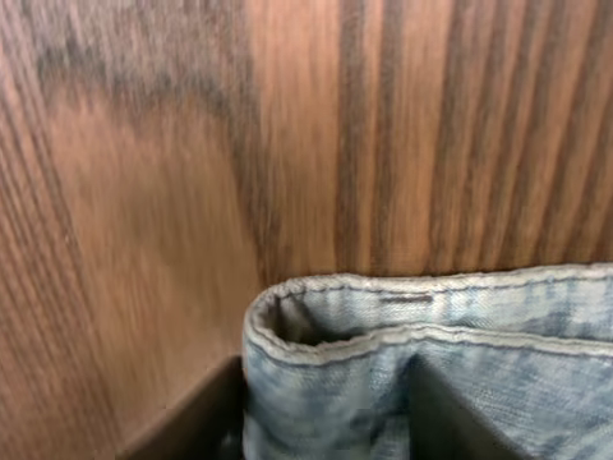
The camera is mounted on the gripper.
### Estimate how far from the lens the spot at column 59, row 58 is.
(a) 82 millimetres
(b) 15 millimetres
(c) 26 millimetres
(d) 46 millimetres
(a) 82 millimetres

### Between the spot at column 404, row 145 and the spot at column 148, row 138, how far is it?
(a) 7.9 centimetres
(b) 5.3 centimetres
(b) 5.3 centimetres

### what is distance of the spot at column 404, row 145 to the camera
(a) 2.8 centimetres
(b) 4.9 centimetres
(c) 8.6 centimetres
(c) 8.6 centimetres

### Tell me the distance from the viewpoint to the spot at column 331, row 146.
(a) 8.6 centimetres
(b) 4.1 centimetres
(a) 8.6 centimetres

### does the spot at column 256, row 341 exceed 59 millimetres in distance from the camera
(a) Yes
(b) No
(a) Yes

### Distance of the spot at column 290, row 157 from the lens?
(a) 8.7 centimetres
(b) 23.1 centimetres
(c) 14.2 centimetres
(a) 8.7 centimetres

